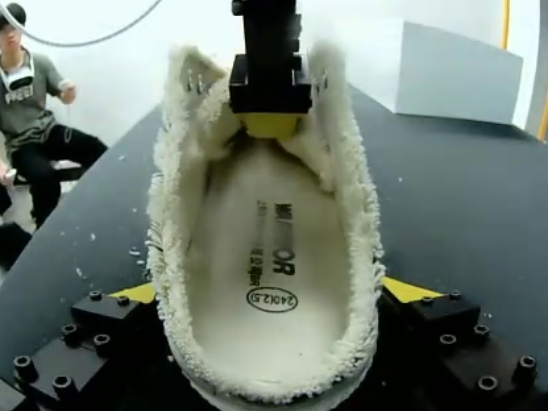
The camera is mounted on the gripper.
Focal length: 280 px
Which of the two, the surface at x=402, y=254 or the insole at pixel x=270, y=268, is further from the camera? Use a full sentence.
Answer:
Out of the surface at x=402, y=254 and the insole at pixel x=270, y=268, the one further from the camera is the surface at x=402, y=254.
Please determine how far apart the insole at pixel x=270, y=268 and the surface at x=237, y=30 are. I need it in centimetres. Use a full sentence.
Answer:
The insole at pixel x=270, y=268 and the surface at x=237, y=30 sit about 156.7 cm from each other.
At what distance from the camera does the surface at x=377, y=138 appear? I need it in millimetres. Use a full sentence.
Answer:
Seen from the camera, the surface at x=377, y=138 lies at a depth of 284 mm.
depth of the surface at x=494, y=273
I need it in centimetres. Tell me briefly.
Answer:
The surface at x=494, y=273 is at a depth of 12.3 cm.
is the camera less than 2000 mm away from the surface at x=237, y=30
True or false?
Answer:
True.
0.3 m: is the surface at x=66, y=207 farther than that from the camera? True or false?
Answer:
False.
